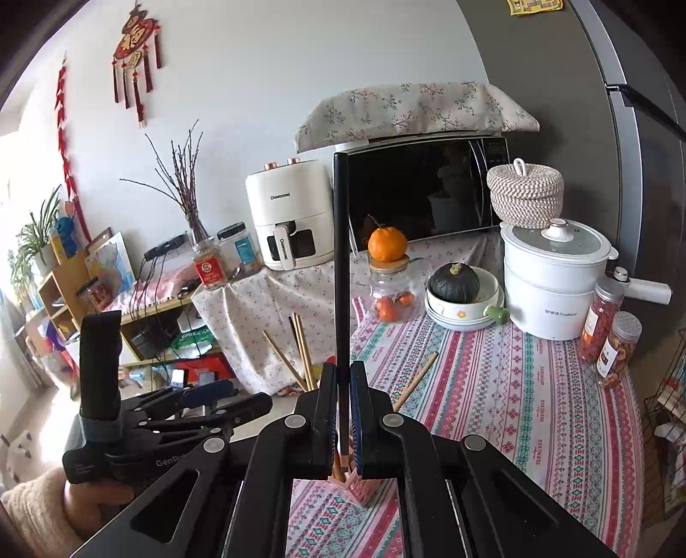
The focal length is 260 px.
(1) Check whether the distance from the camera to point (427, 248) exceeds 300 millimetres.
Solution: yes
(2) What is the distance between point (365, 339) and the spot at (341, 266), measured point to point?
Solution: about 450 millimetres
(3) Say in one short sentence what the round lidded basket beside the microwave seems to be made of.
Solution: It seems to be made of woven cord or rope.
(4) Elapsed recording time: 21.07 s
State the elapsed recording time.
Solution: 21.07 s
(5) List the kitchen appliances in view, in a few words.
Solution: Air fryer, microwave, white cooking pot, fridge
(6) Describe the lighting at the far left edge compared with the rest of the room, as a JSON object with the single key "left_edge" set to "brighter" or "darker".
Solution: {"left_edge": "brighter"}
(7) Let me know the depth of the spot at (341, 266).
Solution: about 99 millimetres
